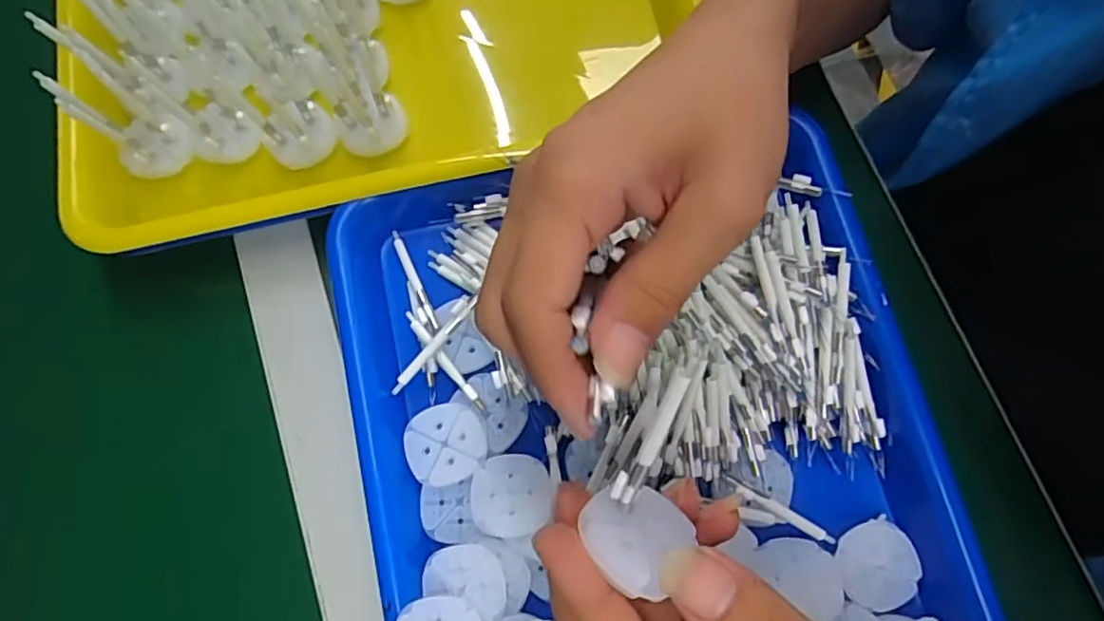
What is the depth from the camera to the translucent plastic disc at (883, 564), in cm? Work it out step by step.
Opposite edges: (860, 523), (896, 609)
Real size parallel to the image plane ~ 4.1 cm
Size in pixels = sqrt((896 - 860)**2 + (609 - 523)**2) = 93 px
Focal length ~ 620 px
Distance = focal length * real size / size in pixels = 620 * 4.1 / 93 = 27.3 cm
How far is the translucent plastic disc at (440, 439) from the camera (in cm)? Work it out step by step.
Opposite edges: (403, 444), (488, 444)
Real size parallel to the image plane ~ 3.9 cm
Size in pixels = 488 - 403 = 85 px
Distance = focal length * real size / size in pixels = 620 * 3.9 / 85 = 28.4 cm
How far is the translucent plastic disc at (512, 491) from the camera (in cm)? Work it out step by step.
Opposite edges: (512, 453), (512, 539)
Real size parallel to the image plane ~ 3.8 cm
Size in pixels = 539 - 453 = 86 px
Distance = focal length * real size / size in pixels = 620 * 3.8 / 86 = 27.4 cm
